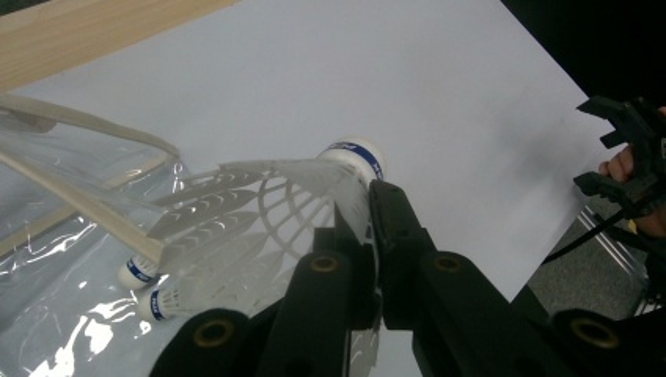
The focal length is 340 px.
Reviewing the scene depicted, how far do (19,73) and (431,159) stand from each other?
17.87 inches

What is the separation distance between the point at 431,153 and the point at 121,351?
38.9cm

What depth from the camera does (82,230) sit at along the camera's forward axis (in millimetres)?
308

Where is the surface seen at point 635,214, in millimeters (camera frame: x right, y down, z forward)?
(316, 27, 354)

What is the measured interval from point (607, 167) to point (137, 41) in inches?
22.68

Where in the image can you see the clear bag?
(71, 259)

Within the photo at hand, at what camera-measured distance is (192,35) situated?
393mm

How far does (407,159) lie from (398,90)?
9.8 centimetres

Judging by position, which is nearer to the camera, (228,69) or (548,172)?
(228,69)

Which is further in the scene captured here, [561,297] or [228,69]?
[561,297]

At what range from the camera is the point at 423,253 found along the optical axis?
7.6cm

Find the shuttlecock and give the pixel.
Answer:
[314, 184]

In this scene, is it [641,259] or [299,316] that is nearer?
[299,316]

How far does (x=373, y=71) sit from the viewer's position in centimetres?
45.1

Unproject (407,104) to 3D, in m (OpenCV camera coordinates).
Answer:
(0.098, -0.112, 0.452)

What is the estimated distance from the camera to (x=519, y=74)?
20.53 inches

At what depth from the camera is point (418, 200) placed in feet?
1.362

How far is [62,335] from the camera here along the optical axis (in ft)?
0.937

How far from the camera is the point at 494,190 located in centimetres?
44.9
